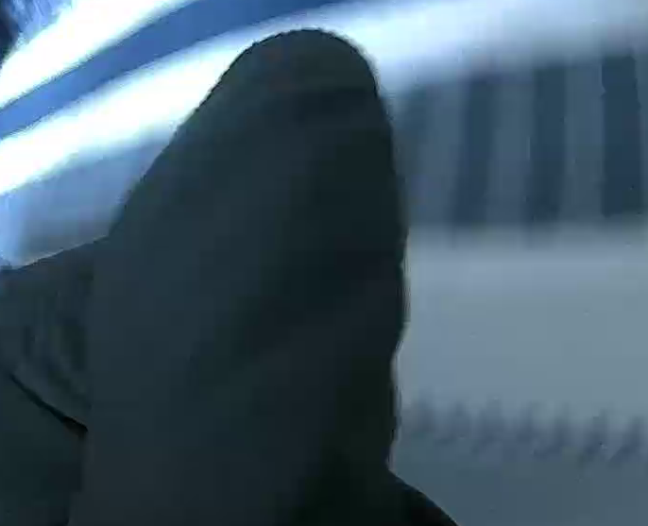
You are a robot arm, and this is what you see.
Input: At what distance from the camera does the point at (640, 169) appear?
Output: ~212mm
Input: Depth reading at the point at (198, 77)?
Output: ~414mm
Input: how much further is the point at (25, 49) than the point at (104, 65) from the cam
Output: ~202mm
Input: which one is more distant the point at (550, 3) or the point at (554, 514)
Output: the point at (550, 3)
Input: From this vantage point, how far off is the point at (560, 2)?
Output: ~263mm
